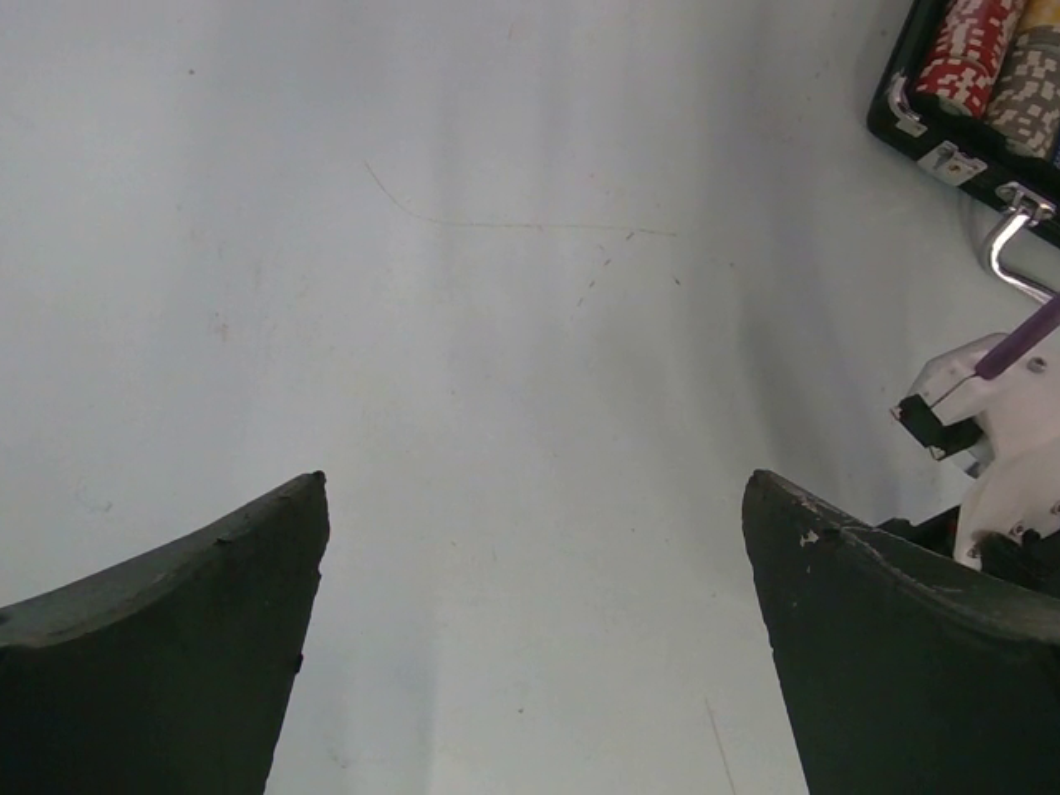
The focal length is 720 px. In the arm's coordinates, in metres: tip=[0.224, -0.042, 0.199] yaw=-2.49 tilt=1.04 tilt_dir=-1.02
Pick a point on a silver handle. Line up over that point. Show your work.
Silver handle: at (1029, 207)
Spot straight below the gripper: (466, 502)
Error right in the picture ≈ 0.304 m
Error up in the picture ≈ 0.159 m
Picture right, in the arm's axes = (cos(yaw), sin(yaw)) = (cos(-2.49), sin(-2.49)) = (-0.795, -0.606)
Picture up, in the arm's axes = (-sin(yaw), cos(yaw)) = (0.606, -0.795)
Move = error right × picture right + error up × picture up = 0.304 × (-0.795, -0.606) + 0.159 × (0.606, -0.795) = (-0.145, -0.311) m
New position = tip + move = (0.224, -0.042) + (-0.145, -0.311) = (0.079, -0.353) m
Length of the move = √((-0.145)² + (-0.311)²) = 0.343 m
Lined up before moving (within 0.02 m)? 0.343 ≥ 0.02, so no
